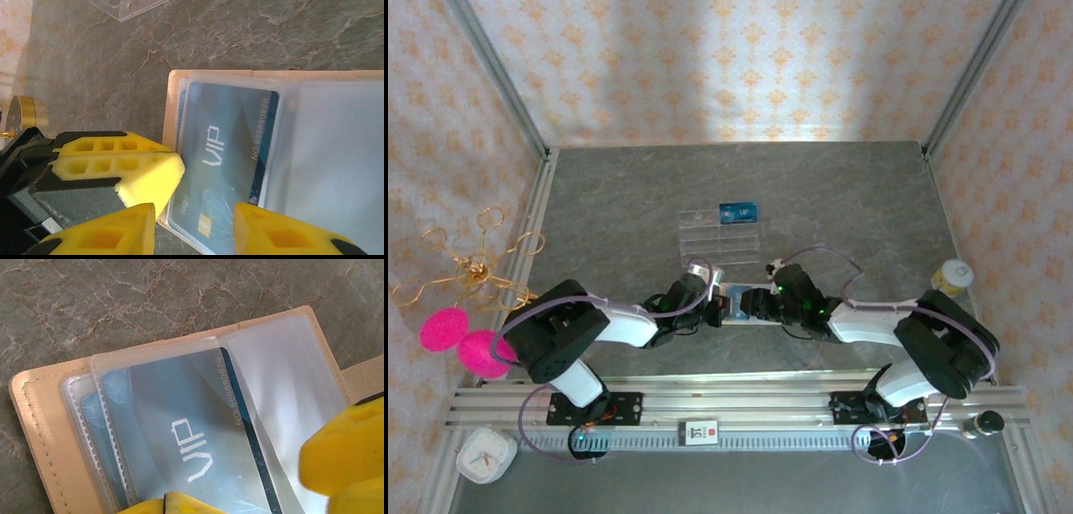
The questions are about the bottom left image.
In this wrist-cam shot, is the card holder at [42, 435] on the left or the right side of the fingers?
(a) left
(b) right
(a) left

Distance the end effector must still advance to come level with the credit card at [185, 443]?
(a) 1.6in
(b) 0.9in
(b) 0.9in

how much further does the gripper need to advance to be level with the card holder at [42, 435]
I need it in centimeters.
0.8cm.

